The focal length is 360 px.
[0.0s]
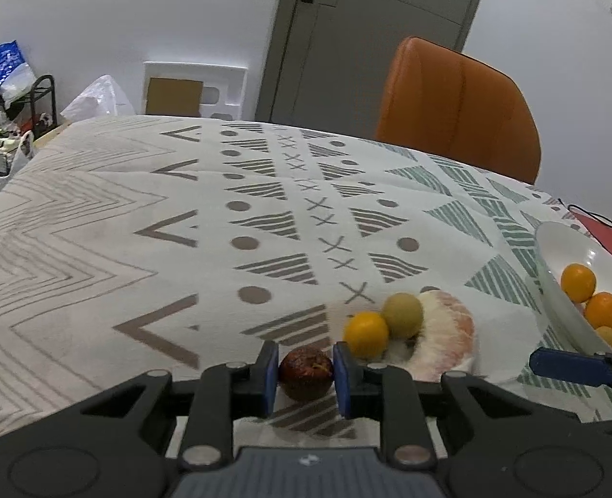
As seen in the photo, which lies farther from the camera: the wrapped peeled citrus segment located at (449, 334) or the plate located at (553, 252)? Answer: The plate
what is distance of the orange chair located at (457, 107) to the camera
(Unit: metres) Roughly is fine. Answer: Approx. 0.70 meters
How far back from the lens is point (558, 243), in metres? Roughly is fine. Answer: Approx. 0.31 meters
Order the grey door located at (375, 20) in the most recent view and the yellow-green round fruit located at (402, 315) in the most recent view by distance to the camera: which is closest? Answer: The yellow-green round fruit
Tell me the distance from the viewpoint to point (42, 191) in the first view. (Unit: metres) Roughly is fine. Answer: Approx. 0.23 meters
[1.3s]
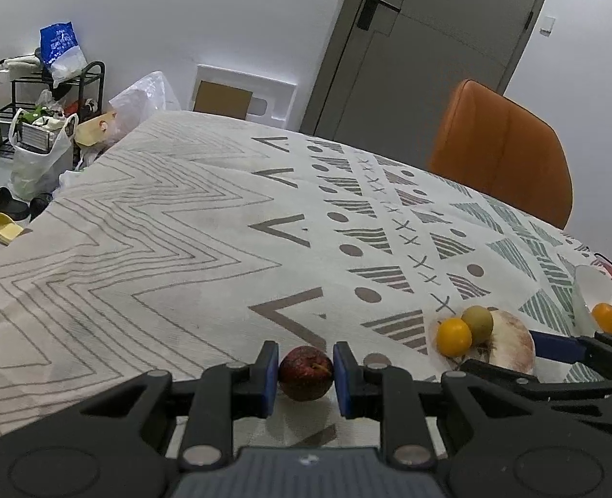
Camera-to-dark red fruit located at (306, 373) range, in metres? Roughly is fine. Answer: Approx. 0.13 meters
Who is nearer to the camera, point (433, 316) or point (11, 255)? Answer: Point (11, 255)
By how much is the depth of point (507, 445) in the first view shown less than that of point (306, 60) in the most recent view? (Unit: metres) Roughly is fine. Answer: 1.38 meters
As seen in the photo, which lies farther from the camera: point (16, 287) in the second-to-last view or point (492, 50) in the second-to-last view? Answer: Point (492, 50) in the second-to-last view
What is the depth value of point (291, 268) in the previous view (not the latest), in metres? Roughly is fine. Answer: Approx. 0.22 meters
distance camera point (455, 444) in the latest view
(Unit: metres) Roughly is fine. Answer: Approx. 0.07 meters
